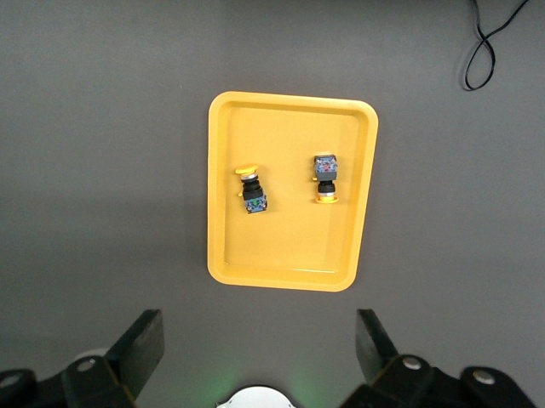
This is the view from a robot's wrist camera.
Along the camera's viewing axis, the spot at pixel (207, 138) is 55.3cm out.
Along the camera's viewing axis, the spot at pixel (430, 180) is 56.0cm out.
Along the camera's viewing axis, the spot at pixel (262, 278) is 60.0cm out.
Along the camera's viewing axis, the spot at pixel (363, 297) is 62.8cm out.
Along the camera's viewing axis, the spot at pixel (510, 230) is 58.1cm out.
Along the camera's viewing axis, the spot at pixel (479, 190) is 56.3cm out.
